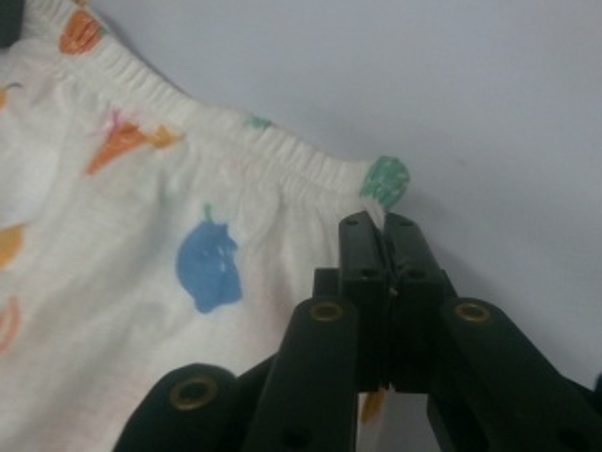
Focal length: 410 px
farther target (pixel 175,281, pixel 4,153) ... pixel 4,153
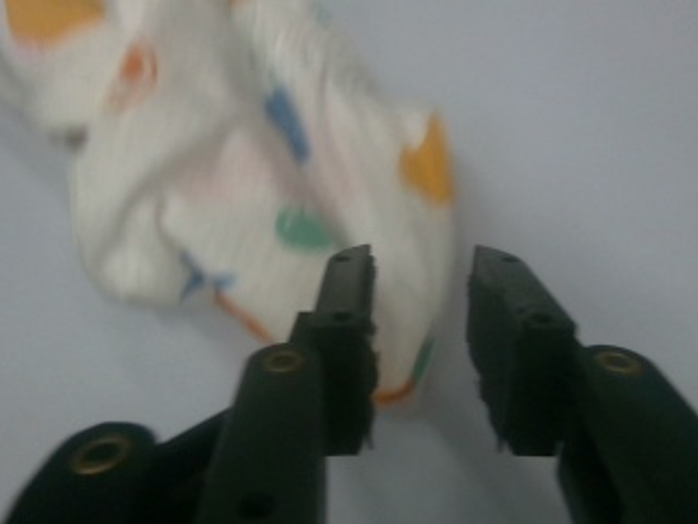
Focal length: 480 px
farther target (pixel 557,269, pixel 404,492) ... pixel 557,269
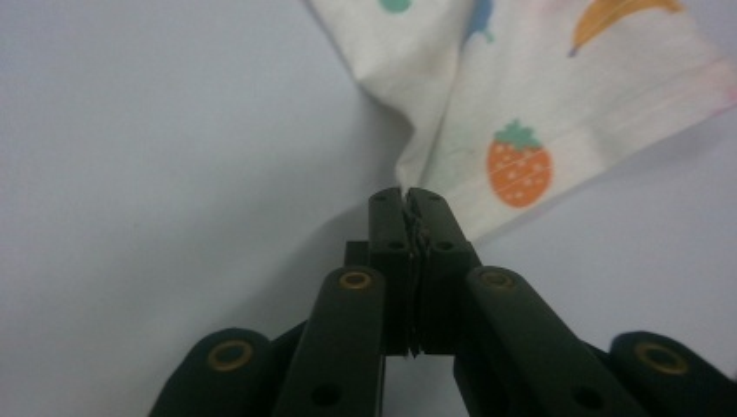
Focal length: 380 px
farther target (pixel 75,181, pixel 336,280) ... pixel 75,181
